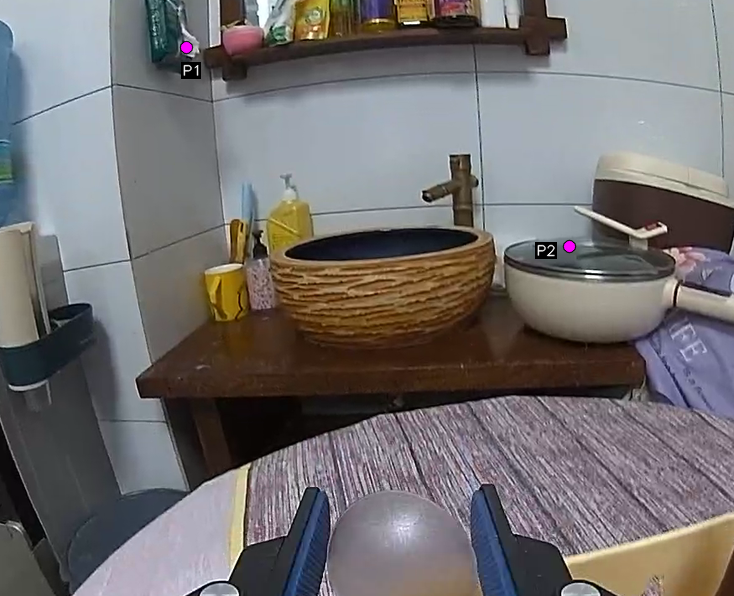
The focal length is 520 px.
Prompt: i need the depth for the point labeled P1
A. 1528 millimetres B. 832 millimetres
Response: B

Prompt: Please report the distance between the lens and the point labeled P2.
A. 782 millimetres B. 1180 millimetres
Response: A

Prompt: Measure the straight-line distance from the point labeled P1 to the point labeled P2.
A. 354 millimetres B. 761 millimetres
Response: B

